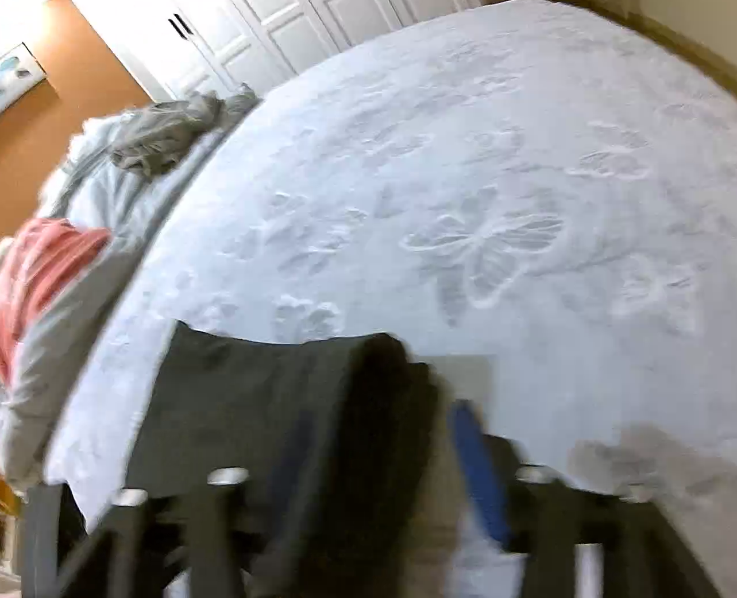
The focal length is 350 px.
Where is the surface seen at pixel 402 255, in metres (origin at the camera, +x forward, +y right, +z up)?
(0.306, 0.030, 0.038)

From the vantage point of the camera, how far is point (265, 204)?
1.747 ft

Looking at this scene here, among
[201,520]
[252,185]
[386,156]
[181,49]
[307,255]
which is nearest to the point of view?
[201,520]

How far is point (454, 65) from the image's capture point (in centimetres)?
56.2

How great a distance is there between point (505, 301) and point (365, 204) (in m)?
0.212

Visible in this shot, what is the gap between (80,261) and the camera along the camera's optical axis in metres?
0.695

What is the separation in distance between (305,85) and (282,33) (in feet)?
3.377

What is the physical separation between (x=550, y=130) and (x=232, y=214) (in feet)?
1.677

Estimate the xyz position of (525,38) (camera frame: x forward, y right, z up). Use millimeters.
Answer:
(538, 321, 555)

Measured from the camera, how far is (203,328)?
40.1 cm

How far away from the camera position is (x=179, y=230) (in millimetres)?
723

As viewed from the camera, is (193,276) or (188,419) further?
(193,276)

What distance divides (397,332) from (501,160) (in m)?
0.211

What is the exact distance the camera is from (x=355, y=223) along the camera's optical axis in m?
0.370

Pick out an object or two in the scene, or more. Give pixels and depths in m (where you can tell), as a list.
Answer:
- orange wall (8, 132)
- butterfly-patterned bedspread (526, 201): 0.274 m
- grey garment (170, 132): 1.058 m
- pink-red cloth (38, 275)

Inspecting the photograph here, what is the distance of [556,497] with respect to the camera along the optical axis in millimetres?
64

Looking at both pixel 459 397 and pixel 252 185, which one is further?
pixel 252 185

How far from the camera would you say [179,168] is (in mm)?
1031
